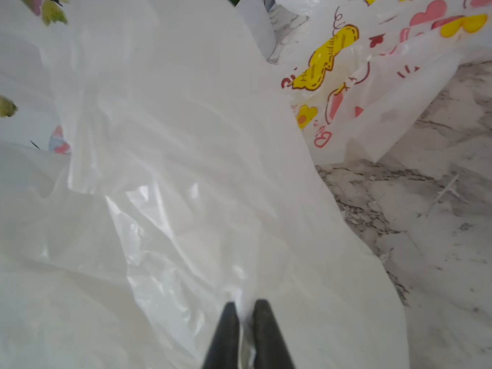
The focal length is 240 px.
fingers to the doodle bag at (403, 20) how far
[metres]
0.299 m
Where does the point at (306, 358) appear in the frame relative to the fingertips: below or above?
below
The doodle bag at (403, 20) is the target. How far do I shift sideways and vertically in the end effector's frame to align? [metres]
right: 0.163 m; up: 0.110 m
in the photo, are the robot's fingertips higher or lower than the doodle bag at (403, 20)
lower
